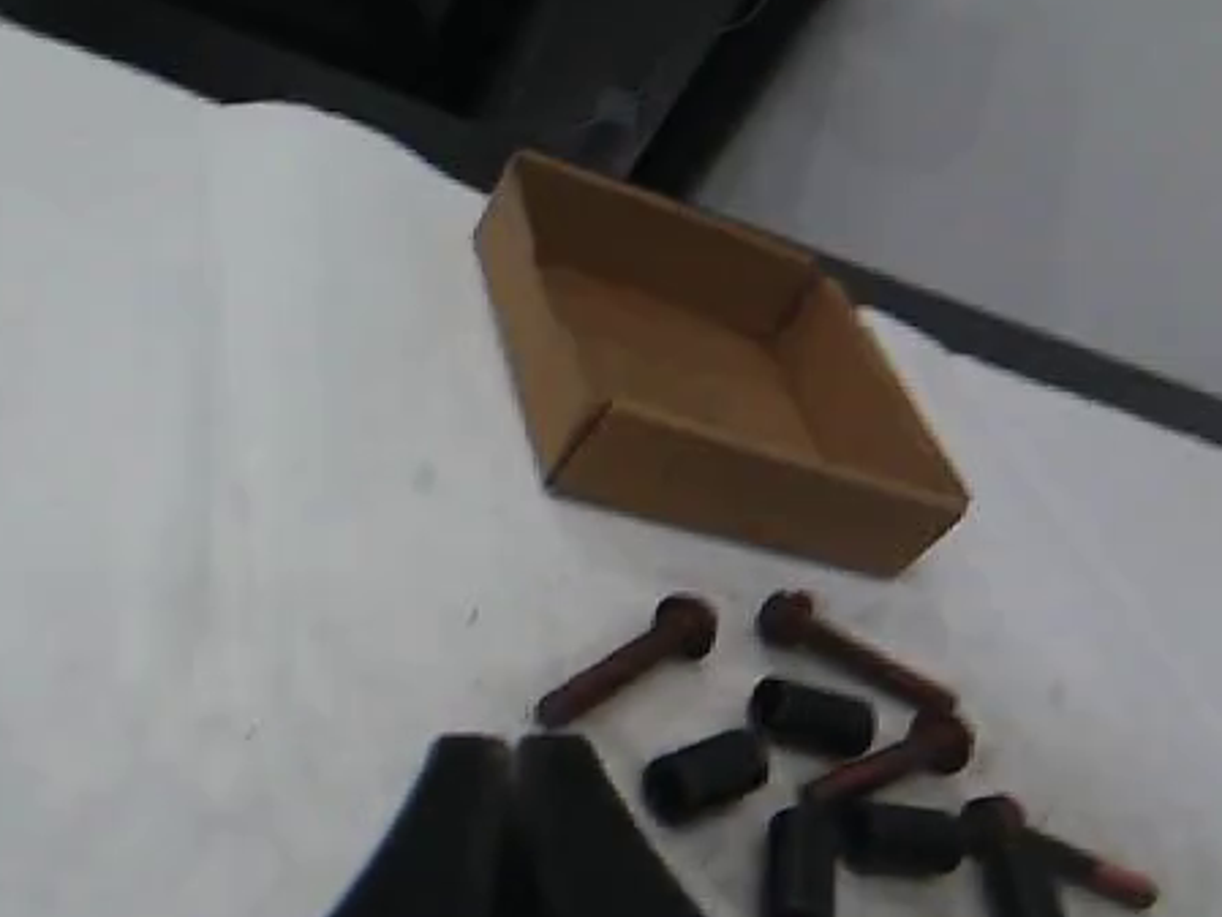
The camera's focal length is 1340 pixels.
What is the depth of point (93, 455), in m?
0.34
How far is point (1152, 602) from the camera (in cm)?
58.4
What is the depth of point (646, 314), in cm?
55.2
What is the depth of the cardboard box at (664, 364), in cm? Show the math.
Real span: about 17.4 cm
Opposite edges: (497, 307), (945, 460)
Span in the image = sqrt((945 - 497)^2 + (460 - 307)^2) = 473 px
Depth = focal length * real span / span in the image = 1340 * 17.4 / 473 = 49.3 cm
